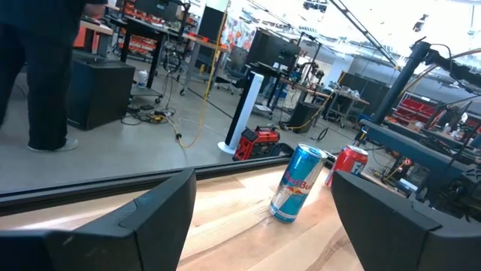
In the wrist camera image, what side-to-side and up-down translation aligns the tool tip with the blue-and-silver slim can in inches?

right 3.0 in, then down 5.7 in

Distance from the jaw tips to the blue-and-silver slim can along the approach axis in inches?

9.7 in

